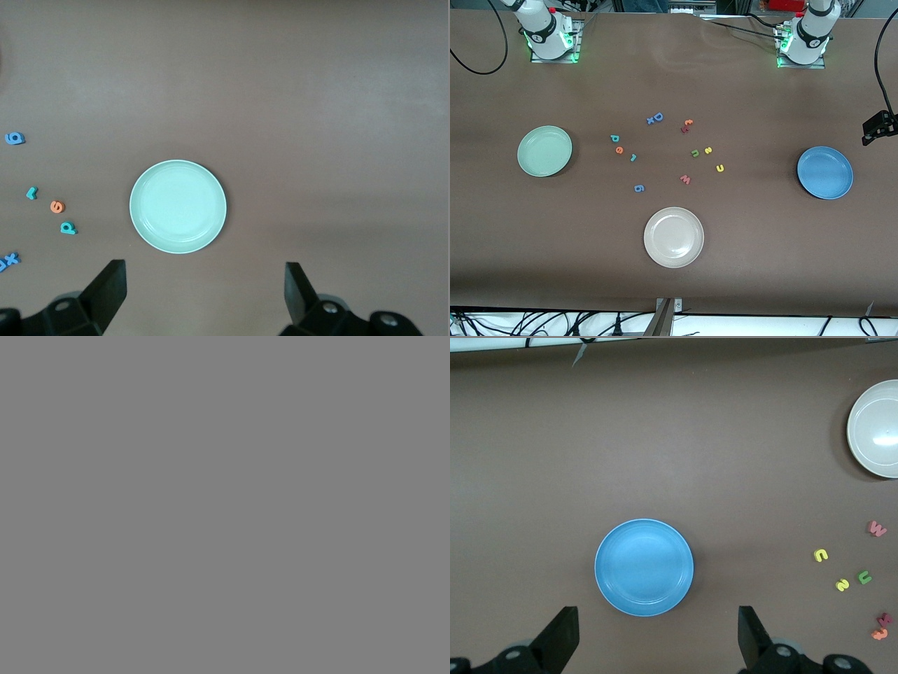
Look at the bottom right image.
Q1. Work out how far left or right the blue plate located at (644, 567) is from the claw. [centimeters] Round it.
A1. From here, 6 centimetres left.

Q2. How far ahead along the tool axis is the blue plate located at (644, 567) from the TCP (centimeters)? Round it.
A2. 39 centimetres along the approach axis.

